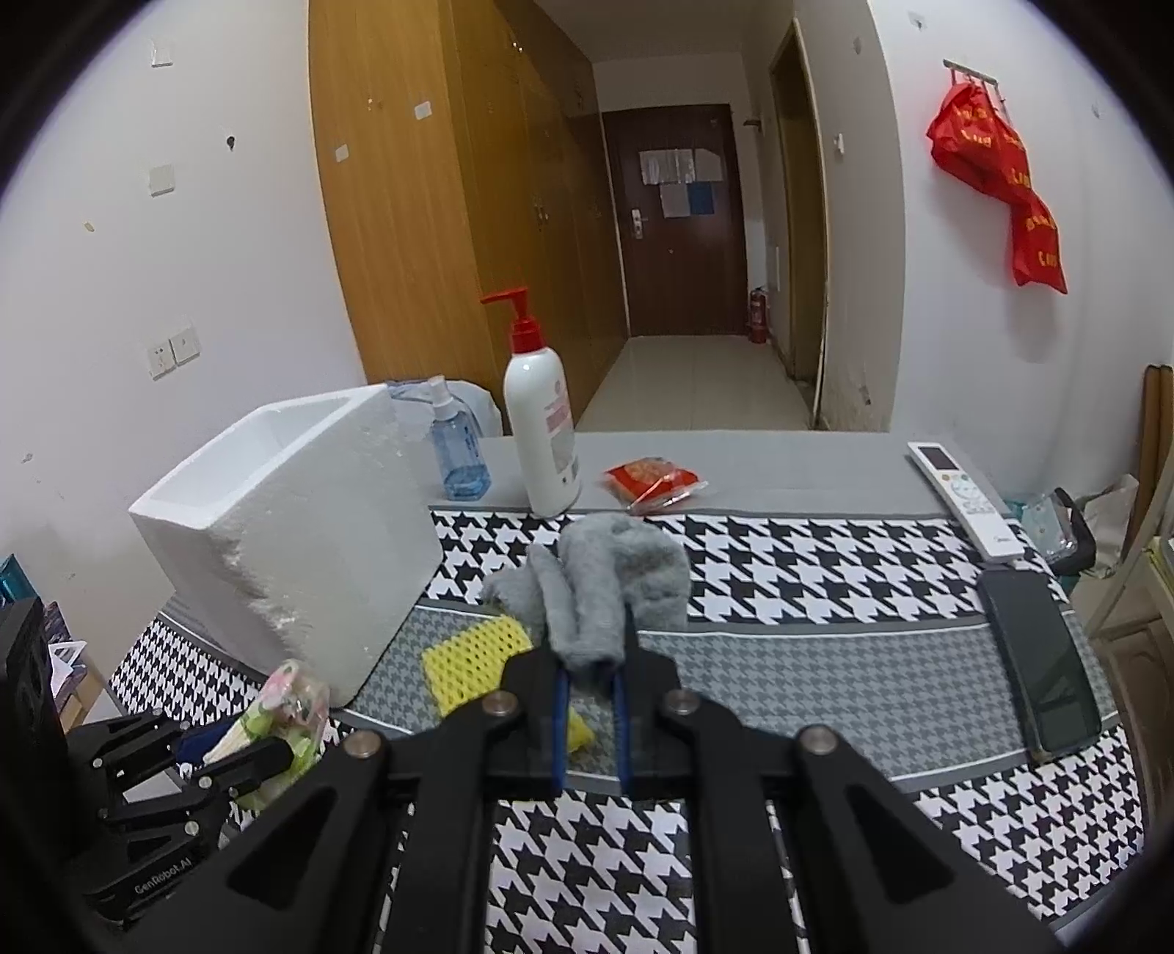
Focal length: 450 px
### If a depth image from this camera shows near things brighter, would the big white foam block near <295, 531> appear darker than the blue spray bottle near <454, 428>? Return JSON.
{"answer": "no"}

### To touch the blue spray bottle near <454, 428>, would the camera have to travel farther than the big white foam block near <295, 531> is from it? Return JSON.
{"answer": "yes"}

